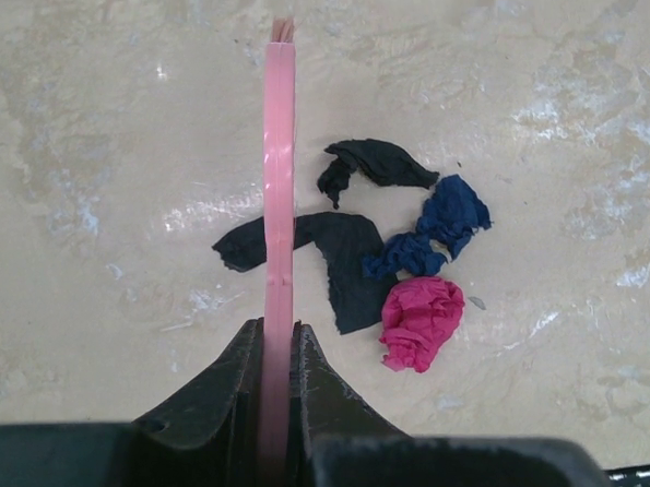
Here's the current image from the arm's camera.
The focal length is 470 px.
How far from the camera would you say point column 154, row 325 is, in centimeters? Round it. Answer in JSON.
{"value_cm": 36}
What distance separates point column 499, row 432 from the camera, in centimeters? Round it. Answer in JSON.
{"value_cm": 35}
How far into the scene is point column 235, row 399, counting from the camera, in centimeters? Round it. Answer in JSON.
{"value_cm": 8}
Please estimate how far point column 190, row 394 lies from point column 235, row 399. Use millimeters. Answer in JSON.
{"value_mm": 9}
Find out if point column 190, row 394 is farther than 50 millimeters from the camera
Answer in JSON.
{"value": true}
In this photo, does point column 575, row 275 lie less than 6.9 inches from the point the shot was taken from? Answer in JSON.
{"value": false}
